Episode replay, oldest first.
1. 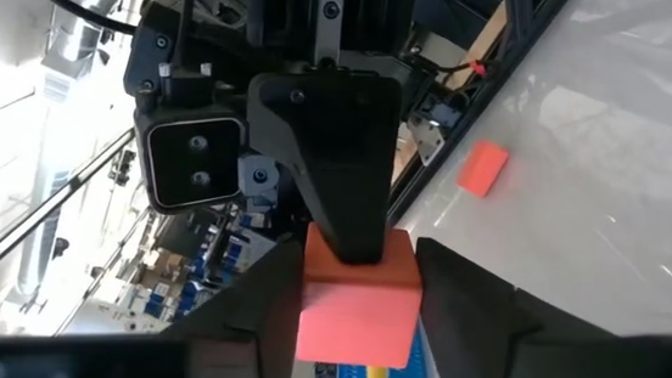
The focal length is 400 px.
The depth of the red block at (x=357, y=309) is 10 cm.
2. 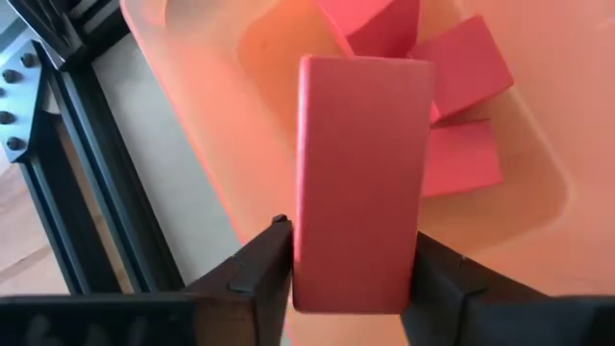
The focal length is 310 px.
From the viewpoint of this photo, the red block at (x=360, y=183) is 8 cm away.
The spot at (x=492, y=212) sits 15 cm from the camera.
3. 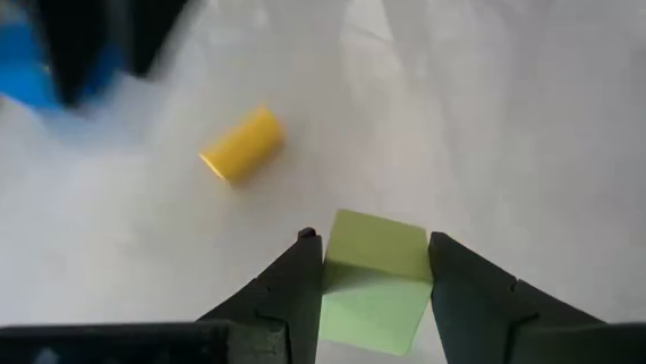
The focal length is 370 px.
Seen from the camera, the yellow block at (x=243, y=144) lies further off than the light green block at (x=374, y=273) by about 21 cm.
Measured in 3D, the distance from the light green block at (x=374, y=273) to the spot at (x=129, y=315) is 23 cm.
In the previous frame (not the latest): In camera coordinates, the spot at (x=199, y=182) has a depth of 20 cm.
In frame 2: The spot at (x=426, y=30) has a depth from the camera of 15 cm.
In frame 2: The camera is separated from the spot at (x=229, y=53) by 18 cm.
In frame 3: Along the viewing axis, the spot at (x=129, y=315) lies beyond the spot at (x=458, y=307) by 18 cm.
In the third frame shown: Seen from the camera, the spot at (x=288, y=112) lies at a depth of 33 cm.
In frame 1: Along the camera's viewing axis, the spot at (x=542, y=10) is 49 cm out.
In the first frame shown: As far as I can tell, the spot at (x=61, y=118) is 351 cm from the camera.
